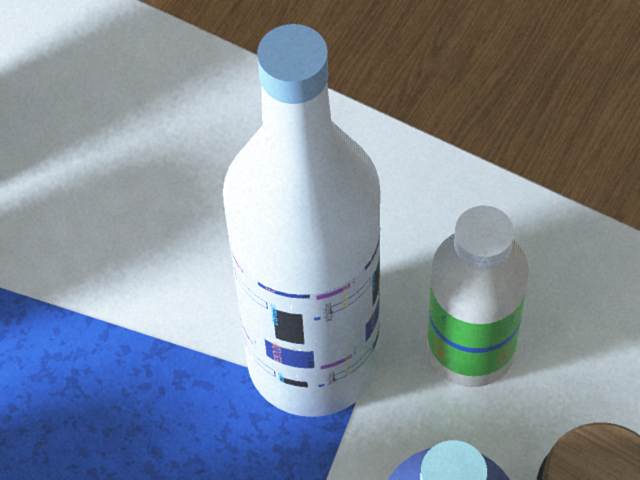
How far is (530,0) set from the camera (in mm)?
2102

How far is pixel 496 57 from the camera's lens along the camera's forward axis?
2063 millimetres

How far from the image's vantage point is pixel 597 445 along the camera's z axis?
0.877m

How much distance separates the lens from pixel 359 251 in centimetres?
85.4

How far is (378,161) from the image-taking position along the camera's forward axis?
1.080 metres

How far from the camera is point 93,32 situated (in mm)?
1133

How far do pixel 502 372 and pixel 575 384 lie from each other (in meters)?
0.042

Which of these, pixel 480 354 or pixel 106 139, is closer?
pixel 480 354

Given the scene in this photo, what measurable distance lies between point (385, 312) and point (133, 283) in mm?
150

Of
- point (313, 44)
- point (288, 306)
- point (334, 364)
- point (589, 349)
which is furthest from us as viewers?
point (589, 349)

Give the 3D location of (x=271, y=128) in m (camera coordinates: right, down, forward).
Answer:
(-0.022, -0.050, 0.787)

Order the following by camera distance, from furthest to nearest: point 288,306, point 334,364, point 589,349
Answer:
point 589,349, point 334,364, point 288,306

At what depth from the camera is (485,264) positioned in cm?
89.9

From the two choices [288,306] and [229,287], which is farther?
[229,287]

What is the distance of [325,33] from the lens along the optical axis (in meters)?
2.086

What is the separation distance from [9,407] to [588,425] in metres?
0.335

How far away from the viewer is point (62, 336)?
1.027 meters

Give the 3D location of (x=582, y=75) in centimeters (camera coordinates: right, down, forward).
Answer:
(30.4, -19.1, 204.7)

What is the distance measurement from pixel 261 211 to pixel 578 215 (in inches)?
11.62

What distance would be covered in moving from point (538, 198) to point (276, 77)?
0.353m

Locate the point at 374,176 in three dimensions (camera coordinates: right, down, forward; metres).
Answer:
(0.026, -0.031, 0.850)

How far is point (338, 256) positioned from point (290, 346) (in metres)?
0.095
